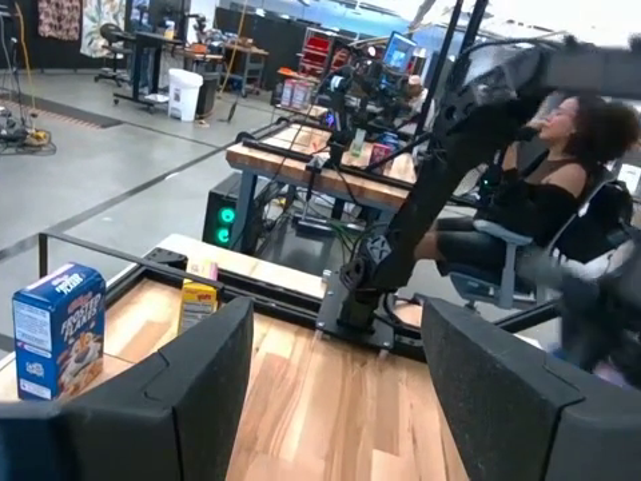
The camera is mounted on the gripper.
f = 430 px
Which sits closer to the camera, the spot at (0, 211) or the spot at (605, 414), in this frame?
The spot at (605, 414)
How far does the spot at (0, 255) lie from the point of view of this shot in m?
~2.10 m
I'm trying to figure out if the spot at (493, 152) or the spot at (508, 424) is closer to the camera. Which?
The spot at (508, 424)
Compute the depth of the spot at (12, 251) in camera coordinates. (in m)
~2.15 m
